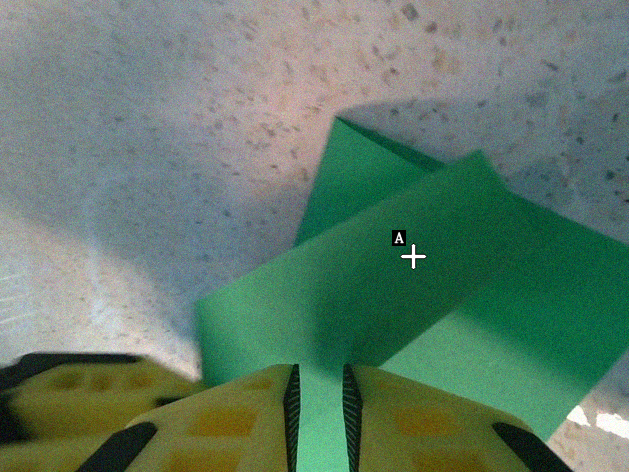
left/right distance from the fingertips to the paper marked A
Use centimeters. right by 2.2
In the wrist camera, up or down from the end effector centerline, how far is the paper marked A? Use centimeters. up by 2.8
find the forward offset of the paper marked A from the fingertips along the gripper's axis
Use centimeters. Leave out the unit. 1.3
